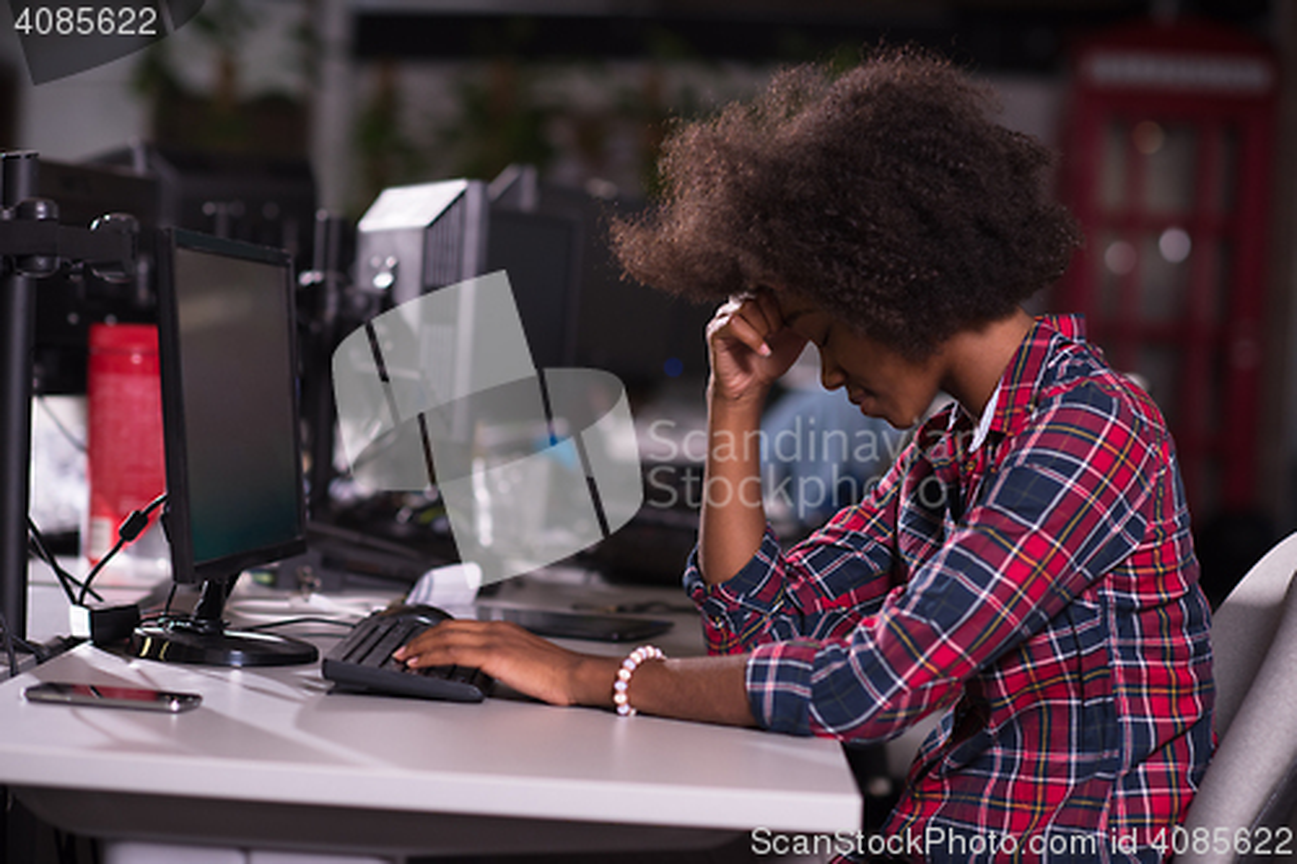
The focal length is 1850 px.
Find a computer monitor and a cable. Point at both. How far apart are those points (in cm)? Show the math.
Computer monitor: at (226, 437), depth: about 187.3 cm
Cable: at (123, 540), depth: about 194.7 cm
Difference in the image plane: about 16.7 cm
Depth difference = 194.7 - 187.3 = 7.4 cm
Straight-line distance = sqrt(difference in the image plane^2 + depth difference^2) = sqrt(16.7^2 + 7.4^2) = 18.3 cm
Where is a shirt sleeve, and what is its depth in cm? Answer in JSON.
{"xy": [976, 577], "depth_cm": 155.8}
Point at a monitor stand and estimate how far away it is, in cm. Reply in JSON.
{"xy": [216, 639], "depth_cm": 186.0}
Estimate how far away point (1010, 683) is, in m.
1.690
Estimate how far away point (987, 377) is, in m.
1.762
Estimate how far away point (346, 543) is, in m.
2.351
